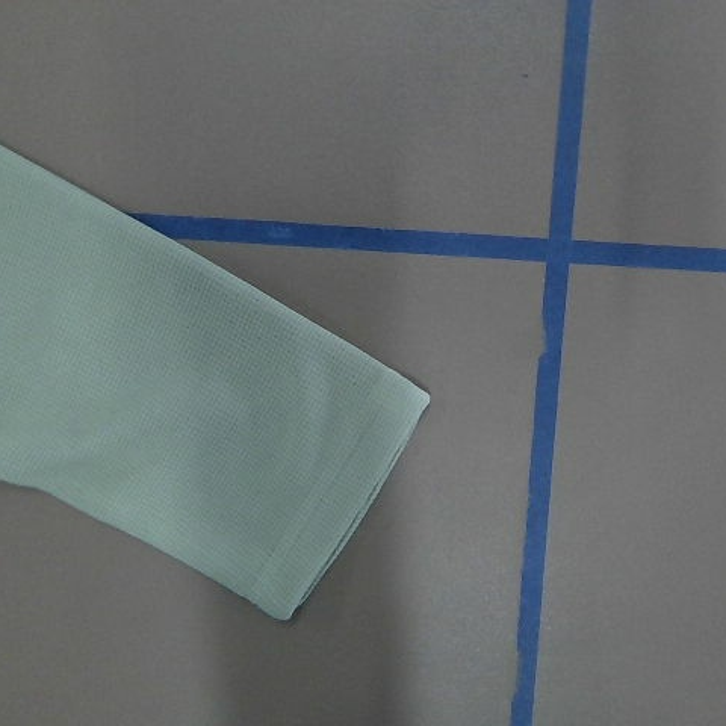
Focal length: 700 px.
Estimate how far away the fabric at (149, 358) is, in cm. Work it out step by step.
Physical span ≈ 12.9 cm
Endpoints: (70, 502), (204, 260)
Span in the image = √((204 - 70)² + (502 - 260)²) = 277 px
Distance = focal length · physical span / span in the image = 700 · 12.9 / 277 = 32.6 cm
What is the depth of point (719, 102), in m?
0.291
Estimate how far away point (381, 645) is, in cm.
32.5
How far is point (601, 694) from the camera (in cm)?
32.4
